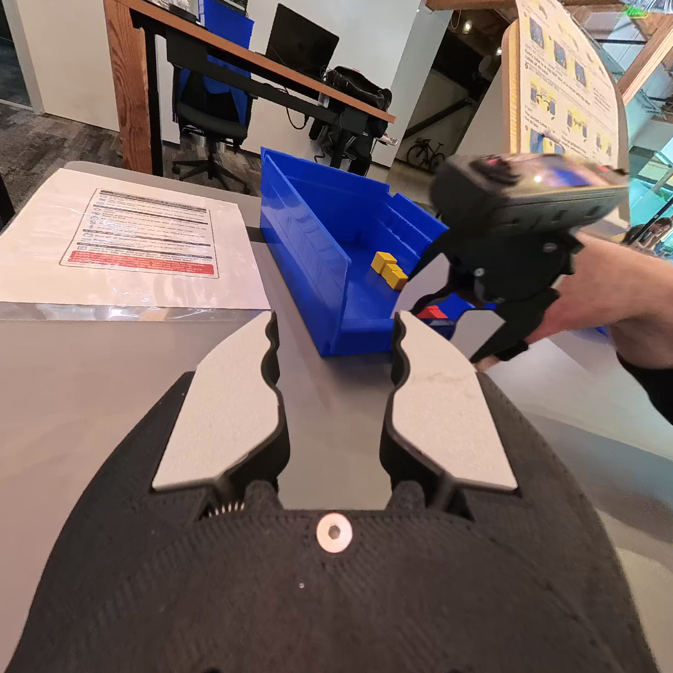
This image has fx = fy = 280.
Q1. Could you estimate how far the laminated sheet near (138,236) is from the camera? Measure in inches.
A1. Approximately 12.1 inches.

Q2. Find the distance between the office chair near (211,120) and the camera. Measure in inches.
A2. It's roughly 86.1 inches from the lens.

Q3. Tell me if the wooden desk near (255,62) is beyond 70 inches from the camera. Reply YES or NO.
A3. NO

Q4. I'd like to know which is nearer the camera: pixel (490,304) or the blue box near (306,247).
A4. Going with the blue box near (306,247).

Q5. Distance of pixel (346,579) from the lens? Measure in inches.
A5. Approximately 1.7 inches.

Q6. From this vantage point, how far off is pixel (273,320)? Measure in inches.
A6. Approximately 4.7 inches.

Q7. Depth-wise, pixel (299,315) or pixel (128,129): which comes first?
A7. Pixel (299,315), it seems.

